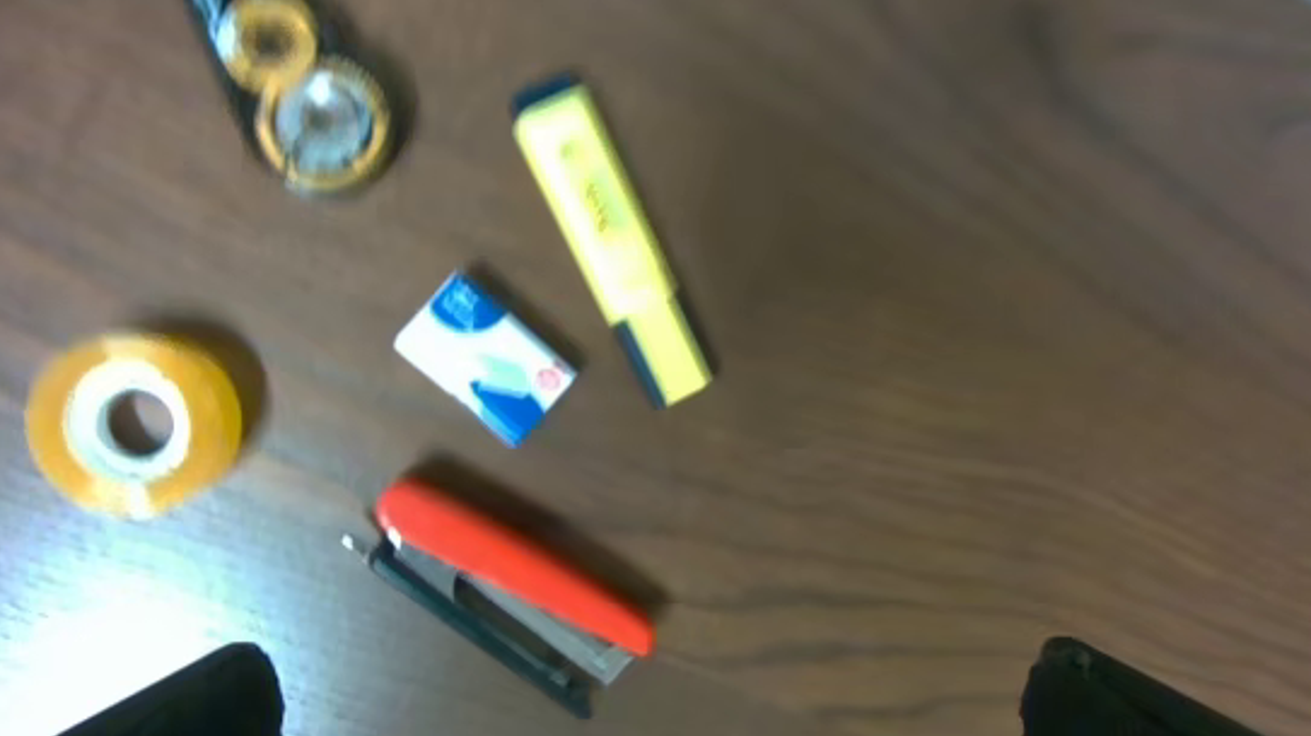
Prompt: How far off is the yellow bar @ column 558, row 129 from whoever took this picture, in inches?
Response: ~10.1 in

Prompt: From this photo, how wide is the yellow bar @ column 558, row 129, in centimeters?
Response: ~2.5 cm

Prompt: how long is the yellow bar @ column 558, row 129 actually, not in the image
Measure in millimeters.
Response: ~114 mm

